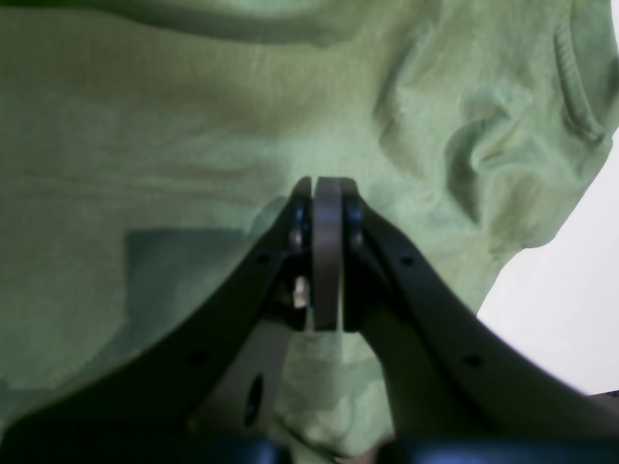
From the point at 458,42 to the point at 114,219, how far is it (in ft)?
0.54

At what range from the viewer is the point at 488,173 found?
0.585 feet

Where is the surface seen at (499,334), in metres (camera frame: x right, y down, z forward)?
(0.122, 0.066, 0.219)

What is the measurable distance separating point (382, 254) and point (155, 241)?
10.0cm

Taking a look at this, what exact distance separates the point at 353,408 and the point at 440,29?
0.631 ft

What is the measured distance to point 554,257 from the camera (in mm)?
217

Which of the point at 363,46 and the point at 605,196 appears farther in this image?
the point at 605,196

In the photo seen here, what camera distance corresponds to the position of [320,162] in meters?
0.15

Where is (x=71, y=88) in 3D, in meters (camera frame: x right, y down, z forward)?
(-0.080, -0.048, 0.124)

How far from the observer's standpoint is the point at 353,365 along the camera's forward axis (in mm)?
185

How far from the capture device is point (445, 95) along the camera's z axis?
16.4cm

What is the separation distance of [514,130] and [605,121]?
2.80 inches

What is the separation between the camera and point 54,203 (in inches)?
5.18

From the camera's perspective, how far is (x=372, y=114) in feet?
0.52

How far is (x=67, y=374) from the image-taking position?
14.7cm

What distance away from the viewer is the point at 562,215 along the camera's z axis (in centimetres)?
20.8

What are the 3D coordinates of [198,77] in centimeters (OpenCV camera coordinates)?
(-4.0, -5.7, 13.3)

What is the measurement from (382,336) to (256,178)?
0.09 metres

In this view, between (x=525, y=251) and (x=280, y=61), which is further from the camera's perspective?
(x=525, y=251)

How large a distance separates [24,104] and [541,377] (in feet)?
0.53
